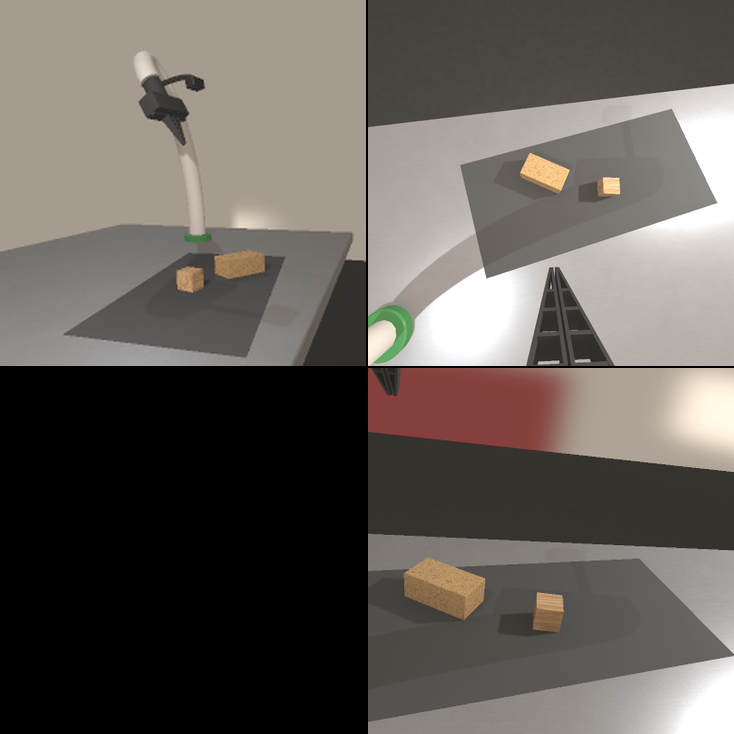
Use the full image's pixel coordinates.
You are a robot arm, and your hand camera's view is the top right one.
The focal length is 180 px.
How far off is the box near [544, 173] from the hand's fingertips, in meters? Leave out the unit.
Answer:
0.287
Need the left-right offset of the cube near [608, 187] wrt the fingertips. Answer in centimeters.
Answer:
14.8 right
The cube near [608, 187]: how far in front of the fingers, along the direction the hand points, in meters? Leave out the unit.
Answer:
0.276
